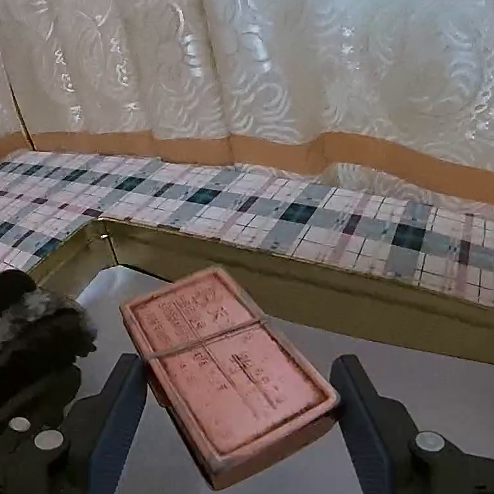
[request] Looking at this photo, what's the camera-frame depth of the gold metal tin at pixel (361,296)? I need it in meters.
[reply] Its depth is about 0.182m.
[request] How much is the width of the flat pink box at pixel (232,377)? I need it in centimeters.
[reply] Close to 4.1cm.
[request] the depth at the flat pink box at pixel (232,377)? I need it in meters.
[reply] Roughly 0.111m from the viewpoint.
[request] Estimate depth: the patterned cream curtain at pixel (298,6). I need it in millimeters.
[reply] 250mm, roughly.
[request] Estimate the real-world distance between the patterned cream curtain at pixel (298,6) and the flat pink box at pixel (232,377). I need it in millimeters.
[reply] Straight line: 266mm.
